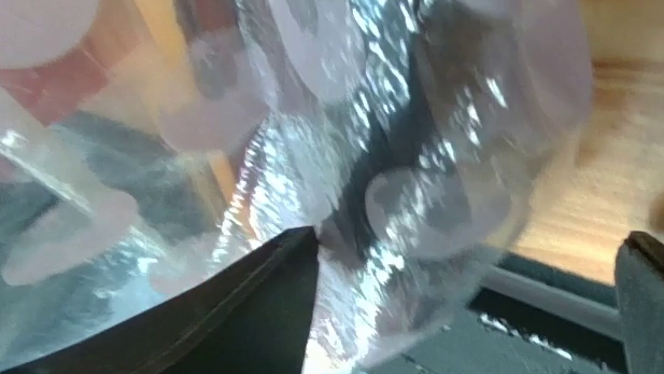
Guess how far the point at (359, 160) is from the lens. Answer: ~140 mm
Tell me if the point at (260, 301) is farther away than the point at (426, 240). Answer yes or no. Answer: No
Depth ordering question: the point at (221, 51) in front of the point at (663, 63) relative to the camera? Answer yes or no. Answer: No
I'd like the distance from the camera to the point at (400, 299). Answer: ~152 mm
From the viewpoint of this shot, is the point at (341, 243) under 80 mm away? Answer yes or no. Answer: No
Next, the distance between the point at (260, 301) and the point at (359, 160). Answer: ~38 mm
